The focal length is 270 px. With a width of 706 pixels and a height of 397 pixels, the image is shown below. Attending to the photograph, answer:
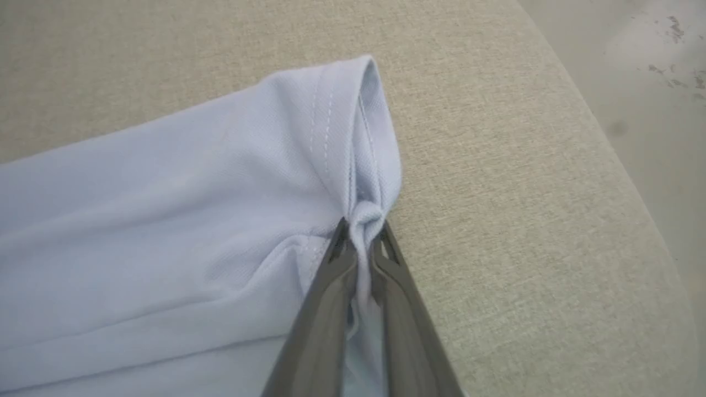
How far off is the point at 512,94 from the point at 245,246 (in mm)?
178

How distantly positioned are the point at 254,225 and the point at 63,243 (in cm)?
9.2

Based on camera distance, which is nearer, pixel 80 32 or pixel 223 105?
pixel 223 105

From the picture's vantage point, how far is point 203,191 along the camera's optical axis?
12.6 centimetres

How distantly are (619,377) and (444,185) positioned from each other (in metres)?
0.123

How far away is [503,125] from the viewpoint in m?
0.160

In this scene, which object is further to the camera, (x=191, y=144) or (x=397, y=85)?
(x=397, y=85)

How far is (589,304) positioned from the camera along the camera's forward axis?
13.0cm

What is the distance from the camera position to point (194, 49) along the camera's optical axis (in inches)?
6.42

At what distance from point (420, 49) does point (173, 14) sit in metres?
0.164

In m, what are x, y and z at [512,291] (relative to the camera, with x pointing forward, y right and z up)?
(0.130, 0.078, -0.046)

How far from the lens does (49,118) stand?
0.475 feet

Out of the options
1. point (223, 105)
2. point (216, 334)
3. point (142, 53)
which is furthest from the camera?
point (142, 53)

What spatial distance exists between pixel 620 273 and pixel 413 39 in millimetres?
179

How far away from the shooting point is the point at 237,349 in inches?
4.61

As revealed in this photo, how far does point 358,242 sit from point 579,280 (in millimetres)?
123

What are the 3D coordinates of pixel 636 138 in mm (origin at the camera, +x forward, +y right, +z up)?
(166, 183, 37)

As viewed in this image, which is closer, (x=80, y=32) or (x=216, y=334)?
(x=216, y=334)

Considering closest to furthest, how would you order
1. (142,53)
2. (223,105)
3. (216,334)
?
(216,334), (223,105), (142,53)

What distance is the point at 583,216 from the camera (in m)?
0.144

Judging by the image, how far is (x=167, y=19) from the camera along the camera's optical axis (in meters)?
0.172

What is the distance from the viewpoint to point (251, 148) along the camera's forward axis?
119 millimetres

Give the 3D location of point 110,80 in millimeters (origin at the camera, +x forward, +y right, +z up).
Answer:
(154, -142, 69)
